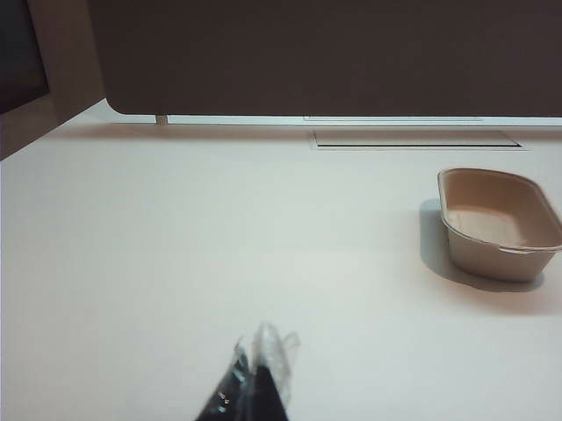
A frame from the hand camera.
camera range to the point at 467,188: 0.51 meters
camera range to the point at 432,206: 0.52 meters
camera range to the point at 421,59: 0.76 meters
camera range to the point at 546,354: 0.30 meters
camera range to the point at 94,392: 0.27 meters
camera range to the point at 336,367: 0.29 meters
